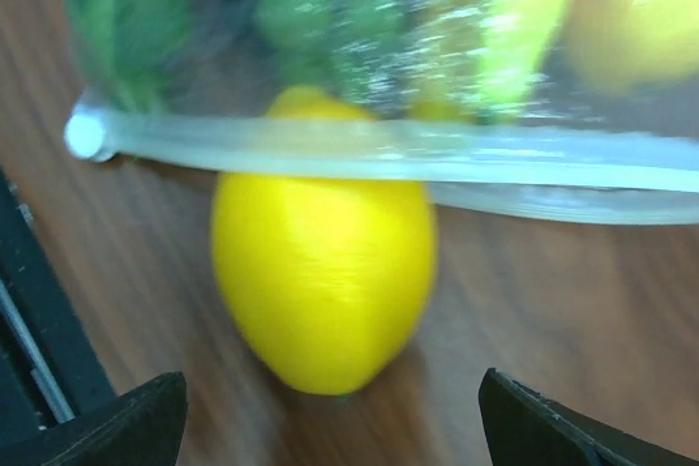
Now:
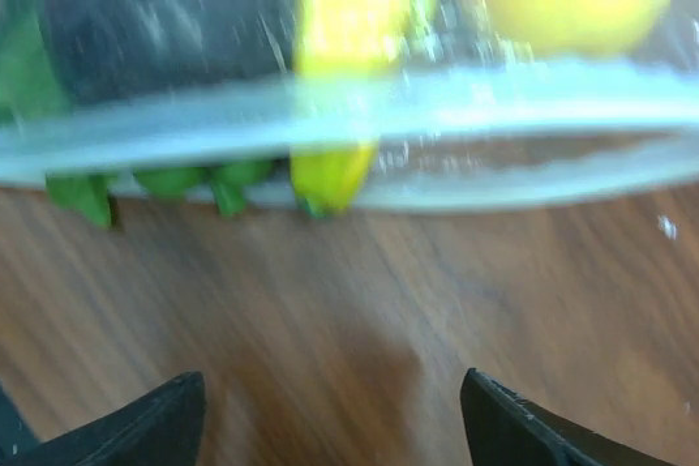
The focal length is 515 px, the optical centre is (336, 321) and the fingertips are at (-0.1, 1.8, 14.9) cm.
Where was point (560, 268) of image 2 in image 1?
[625, 318]
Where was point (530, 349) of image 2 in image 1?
[592, 390]
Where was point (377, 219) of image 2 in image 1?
[461, 260]
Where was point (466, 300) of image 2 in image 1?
[536, 342]
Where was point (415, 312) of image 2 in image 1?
[487, 349]
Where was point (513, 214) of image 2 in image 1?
[584, 264]
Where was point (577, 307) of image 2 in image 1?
[638, 354]
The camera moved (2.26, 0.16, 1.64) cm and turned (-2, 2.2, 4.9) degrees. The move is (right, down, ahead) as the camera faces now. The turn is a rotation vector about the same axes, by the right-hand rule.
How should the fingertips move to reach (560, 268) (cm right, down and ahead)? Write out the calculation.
Match in image 1: (625, 318)
Lens distortion: small
Without the rotation = (625, 318) rotated by (2, -2.2, -4.9) degrees = (598, 277)
Shift in x = 598 - 560 = 38 px
Pixels from centre = 598 - 336 = 262 px
Depth = (focal length * move right - pixels from centre * move ahead) / shift = (515 * 2.26 - 262 * 1.64) / 38 = (1163.9 - 429.68) / 38 = 734.22 / 38 = 19.3 cm
Right of the camera = (x - centre x) * depth / focal length = (560 - 336) * 19.3 / 515 = 8.4 cm
Down from the camera = (y - centre y) * depth / focal length = (268 - 321) * 19.3 / 515 = -2.0 cm
From the fingertips = (right, down, depth) - fingertips = (8.4, -2.0, 19.3) - (-0.1, 1.8, 14.9) = (8.5, -3.8, 4.4) cm
Between the fingers? no
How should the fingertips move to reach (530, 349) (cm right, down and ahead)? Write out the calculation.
Match in image 1: (592, 390)
Lens distortion: small
Without the rotation = (592, 390) rotated by (2, -2.2, -4.9) degrees = (571, 350)
Shift in x = 571 - 530 = 41 px
Pixels from centre = 571 - 336 = 235 px
Depth = (focal length * move right - pixels from centre * move ahead) / shift = (515 * 2.26 - 235 * 1.64) / 41 = (1163.9 - 385.4) / 41 = 778.5 / 41 = 19.0 cm
Right of the camera = (x - centre x) * depth / focal length = (530 - 336) * 19.0 / 515 = 7.2 cm
Down from the camera = (y - centre y) * depth / focal length = (349 - 321) * 19.0 / 515 = 1.0 cm
From the fingertips = (right, down, depth) - fingertips = (7.2, 1.0, 19.0) - (-0.1, 1.8, 14.9) = (7.3, -0.8, 4.1) cm
Between the fingers? no
